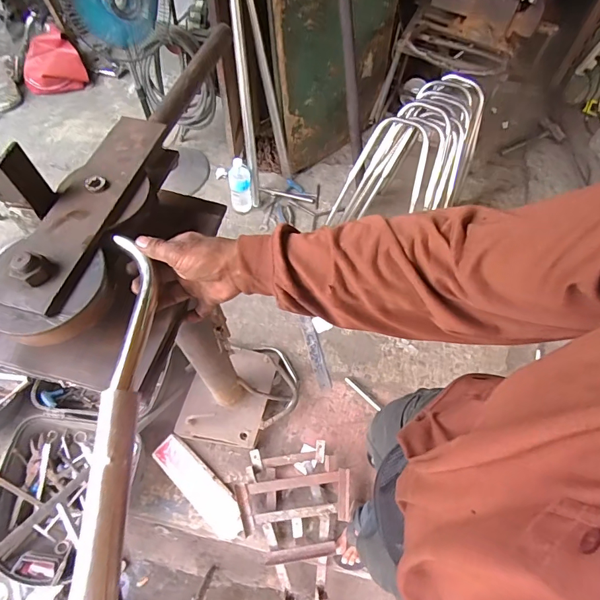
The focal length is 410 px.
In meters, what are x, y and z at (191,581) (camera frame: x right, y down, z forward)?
(-0.324, 0.844, 1.229)

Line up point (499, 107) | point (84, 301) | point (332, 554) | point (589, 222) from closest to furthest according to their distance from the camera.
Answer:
point (589, 222)
point (84, 301)
point (332, 554)
point (499, 107)

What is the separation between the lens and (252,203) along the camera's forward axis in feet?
5.61

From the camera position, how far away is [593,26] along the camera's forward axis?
6.093ft

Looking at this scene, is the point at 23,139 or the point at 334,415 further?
the point at 23,139

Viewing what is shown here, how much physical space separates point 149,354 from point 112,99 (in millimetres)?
2024

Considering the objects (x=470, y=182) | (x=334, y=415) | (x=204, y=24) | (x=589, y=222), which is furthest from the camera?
(x=470, y=182)

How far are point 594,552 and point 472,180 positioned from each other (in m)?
1.99

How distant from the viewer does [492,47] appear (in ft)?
5.02

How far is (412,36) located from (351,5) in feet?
0.81

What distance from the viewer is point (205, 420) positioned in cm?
122.7

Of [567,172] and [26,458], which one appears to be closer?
[26,458]

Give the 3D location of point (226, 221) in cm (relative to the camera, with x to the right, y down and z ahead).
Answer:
(-29.5, -31.7, 166.0)

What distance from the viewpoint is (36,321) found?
1.321ft

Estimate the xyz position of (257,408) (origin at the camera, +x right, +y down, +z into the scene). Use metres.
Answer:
(-0.132, 0.335, 1.272)

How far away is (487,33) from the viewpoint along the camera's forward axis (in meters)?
1.50

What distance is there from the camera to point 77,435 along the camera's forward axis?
4.051 feet

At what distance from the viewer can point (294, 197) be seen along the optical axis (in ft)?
5.76

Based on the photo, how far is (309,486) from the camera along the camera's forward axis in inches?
47.62

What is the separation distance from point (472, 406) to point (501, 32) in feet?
5.19

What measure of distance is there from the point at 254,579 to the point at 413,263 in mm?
1259

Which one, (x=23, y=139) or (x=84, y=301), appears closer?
(x=84, y=301)

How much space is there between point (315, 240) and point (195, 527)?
110.9 centimetres
